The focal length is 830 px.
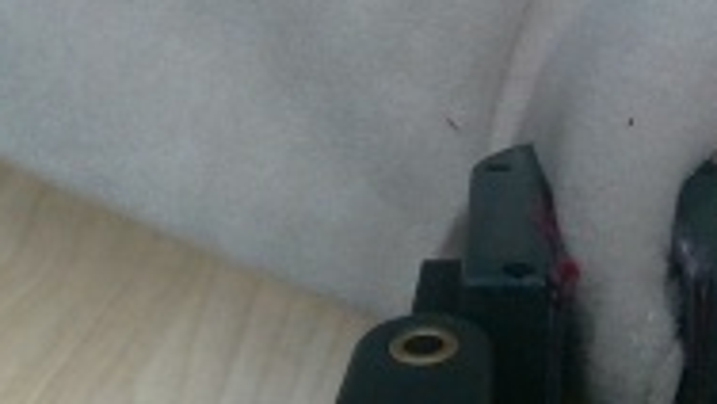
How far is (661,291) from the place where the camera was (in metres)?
0.083

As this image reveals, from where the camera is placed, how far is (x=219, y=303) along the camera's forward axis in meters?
0.192

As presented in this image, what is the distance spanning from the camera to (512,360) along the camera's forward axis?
75 mm

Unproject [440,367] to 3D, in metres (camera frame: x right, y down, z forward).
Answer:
(0.007, 0.014, 0.068)

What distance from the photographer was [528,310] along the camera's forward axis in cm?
7.4

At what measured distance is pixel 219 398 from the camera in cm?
18.2

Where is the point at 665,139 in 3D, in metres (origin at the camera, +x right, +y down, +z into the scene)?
(0.035, -0.007, 0.089)

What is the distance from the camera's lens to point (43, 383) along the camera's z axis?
0.197 m

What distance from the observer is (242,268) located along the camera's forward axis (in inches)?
7.67

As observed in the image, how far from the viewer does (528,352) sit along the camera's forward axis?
75 millimetres

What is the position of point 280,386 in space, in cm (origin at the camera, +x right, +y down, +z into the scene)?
(-1.5, 3.9, 17.9)

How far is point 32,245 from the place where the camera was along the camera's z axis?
0.704 ft
